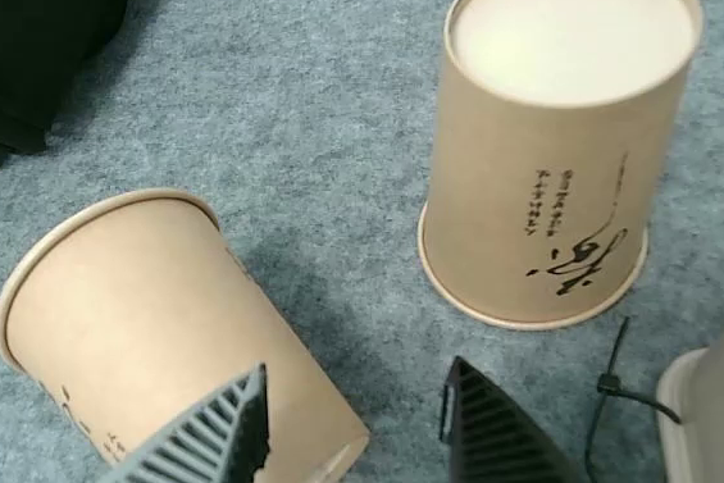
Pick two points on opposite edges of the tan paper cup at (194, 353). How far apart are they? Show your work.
Actual size ≈ 6.0 cm
Endpoints: (98, 450), (259, 290)
Size in the image = sqrt((259 - 98)^2 + (450 - 290)^2) = 227 px
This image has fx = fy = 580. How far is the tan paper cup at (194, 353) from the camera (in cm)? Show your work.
Distance = focal length * actual size / size in the image = 580 * 6.0 / 227 = 15.3 cm
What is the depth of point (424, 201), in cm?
21.7
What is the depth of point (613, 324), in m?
0.185
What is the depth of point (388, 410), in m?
0.184
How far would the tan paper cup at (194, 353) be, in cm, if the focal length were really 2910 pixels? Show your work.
Distance = focal length * actual size / size in the image = 2910 * 6.0 / 227 = 76.9 cm
